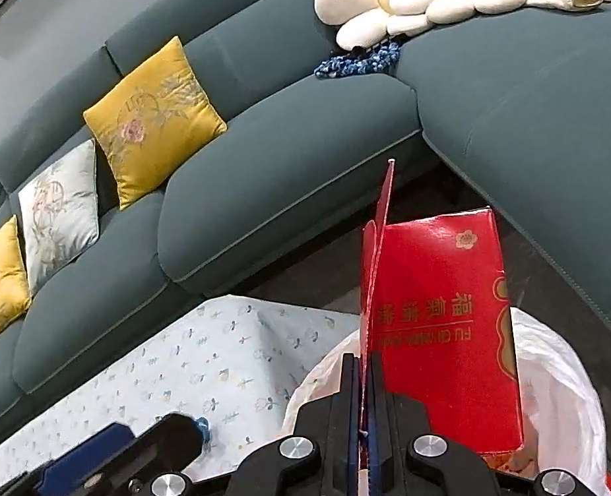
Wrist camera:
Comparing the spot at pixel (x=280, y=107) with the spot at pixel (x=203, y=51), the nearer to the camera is the spot at pixel (x=280, y=107).
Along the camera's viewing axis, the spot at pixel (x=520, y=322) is 11.3 in out.
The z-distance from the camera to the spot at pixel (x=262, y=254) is 37.3 in.
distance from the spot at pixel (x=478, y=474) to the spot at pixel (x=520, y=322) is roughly 10.3 in
